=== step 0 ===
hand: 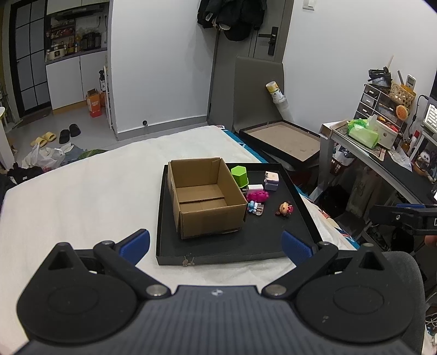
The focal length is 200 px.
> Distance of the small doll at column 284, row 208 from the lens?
0.5 meters.
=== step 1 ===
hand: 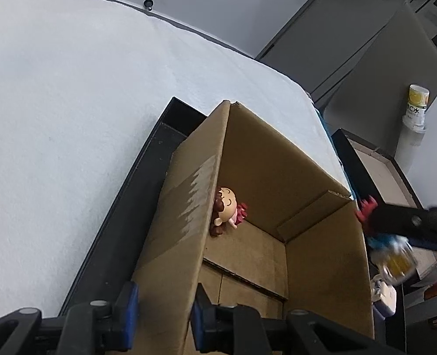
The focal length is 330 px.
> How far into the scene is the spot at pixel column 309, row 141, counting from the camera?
0.5 meters.
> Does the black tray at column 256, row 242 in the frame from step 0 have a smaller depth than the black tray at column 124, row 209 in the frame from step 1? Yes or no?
No.
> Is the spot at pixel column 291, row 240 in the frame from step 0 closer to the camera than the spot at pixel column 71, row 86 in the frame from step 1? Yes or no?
Yes.
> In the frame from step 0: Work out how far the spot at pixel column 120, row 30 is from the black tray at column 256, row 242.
1.6 meters.
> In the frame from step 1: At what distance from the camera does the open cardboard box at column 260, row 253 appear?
0.3 meters.
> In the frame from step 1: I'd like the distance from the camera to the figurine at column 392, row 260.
0.2 meters.
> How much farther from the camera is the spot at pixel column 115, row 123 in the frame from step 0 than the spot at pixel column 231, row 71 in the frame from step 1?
1.0 meters.
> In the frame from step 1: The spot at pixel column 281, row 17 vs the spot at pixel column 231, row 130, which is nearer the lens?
The spot at pixel column 231, row 130.
